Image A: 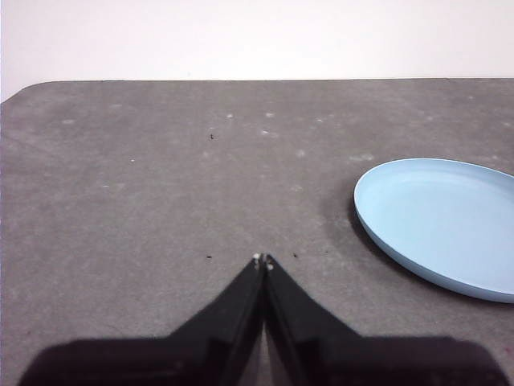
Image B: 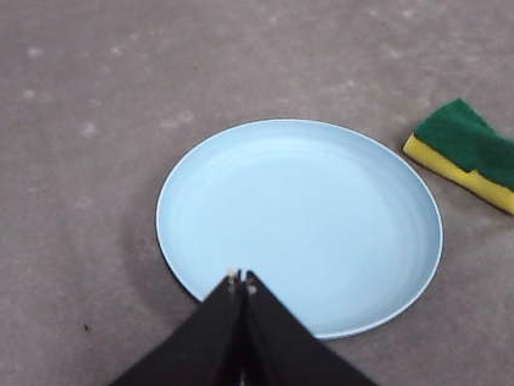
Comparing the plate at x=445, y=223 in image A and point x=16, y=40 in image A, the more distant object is point x=16, y=40 in image A.
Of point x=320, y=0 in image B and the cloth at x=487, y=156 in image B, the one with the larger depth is point x=320, y=0 in image B.
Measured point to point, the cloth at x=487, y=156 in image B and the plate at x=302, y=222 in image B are 15.8 centimeters apart.
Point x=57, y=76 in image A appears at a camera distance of 71.3 centimeters.
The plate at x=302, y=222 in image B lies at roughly 41.8 centimeters from the camera.
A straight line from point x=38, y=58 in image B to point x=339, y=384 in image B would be 56.0 centimeters long.
